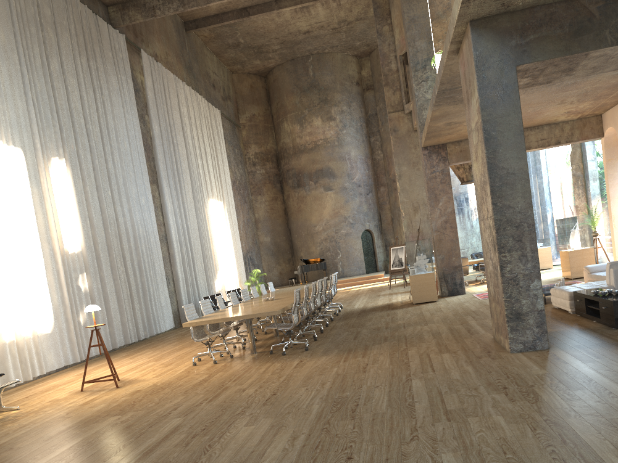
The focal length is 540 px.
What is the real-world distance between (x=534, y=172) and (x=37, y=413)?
4331 cm

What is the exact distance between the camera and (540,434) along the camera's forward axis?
363cm

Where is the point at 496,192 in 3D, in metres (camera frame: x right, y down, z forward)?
(2.17, -0.45, 6.40)

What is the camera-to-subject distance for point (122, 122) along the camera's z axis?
15.4 metres

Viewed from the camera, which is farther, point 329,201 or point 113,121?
point 329,201

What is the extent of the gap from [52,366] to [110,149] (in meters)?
6.29

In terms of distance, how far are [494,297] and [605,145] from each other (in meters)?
8.60

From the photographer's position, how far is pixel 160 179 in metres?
17.3

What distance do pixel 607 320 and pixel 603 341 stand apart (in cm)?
92

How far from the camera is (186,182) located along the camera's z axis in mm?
19338

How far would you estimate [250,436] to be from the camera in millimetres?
4549

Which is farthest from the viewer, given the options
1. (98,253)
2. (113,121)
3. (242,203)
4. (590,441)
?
(242,203)

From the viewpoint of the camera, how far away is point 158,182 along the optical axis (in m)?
17.3

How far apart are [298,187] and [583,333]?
22530mm

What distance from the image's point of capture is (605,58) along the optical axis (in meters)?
6.67

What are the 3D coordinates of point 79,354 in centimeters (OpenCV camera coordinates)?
(-486, 260, 1124)

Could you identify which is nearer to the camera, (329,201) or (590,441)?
(590,441)

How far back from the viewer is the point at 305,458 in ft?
12.6

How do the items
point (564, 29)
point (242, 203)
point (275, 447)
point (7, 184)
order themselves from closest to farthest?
point (275, 447), point (564, 29), point (7, 184), point (242, 203)

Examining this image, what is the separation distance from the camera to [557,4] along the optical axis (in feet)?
20.9

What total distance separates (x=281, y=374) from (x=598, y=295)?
4.53 meters

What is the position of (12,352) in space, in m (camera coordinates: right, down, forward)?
(-5.21, 2.11, 9.34)

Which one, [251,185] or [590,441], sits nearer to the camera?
[590,441]
